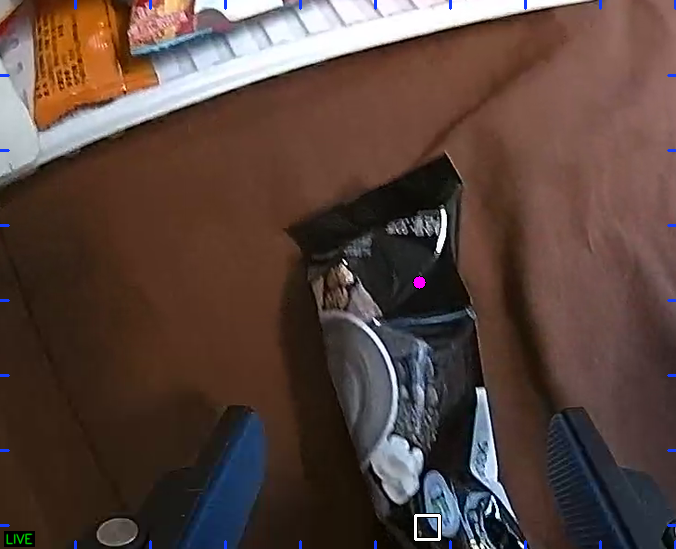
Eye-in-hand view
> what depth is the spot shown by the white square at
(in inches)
The spot shown by the white square sits 5.2in from the camera.
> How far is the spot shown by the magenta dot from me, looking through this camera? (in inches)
The spot shown by the magenta dot is at a depth of 6.3in.
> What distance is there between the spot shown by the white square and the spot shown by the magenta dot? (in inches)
Straight-line distance, the spot shown by the white square to the spot shown by the magenta dot: 2.6in.
